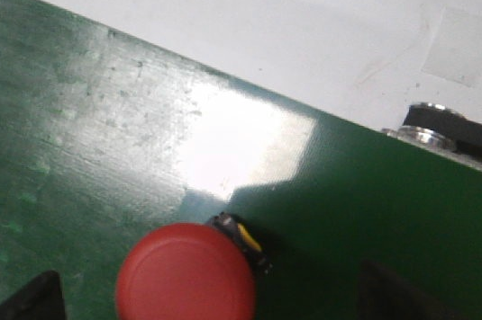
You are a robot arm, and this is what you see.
The red button at x=186, y=291 is the target. How far do I shift sideways and vertically to align in centimeters? 0.8 cm to the left / 0.4 cm up
What distance is the red button at x=186, y=291 from the camera at in centimeters? 11.3 cm
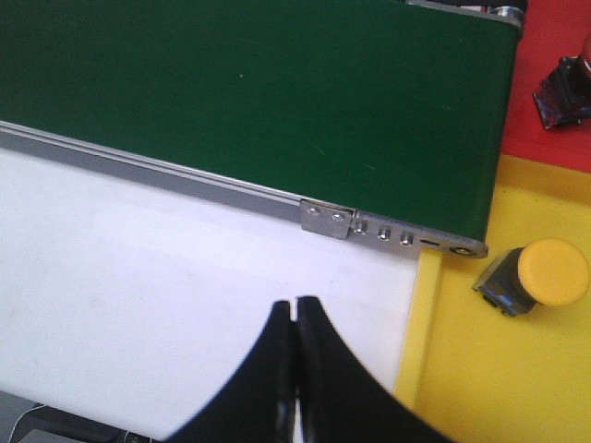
The yellow tray at x=487, y=376 is the target. How far do I shift sideways and vertically to align in centimeters? 12.5 cm to the right / 13.9 cm down
What distance is the yellow button at x=552, y=268 from the camera at in centimeters? 25.2 cm
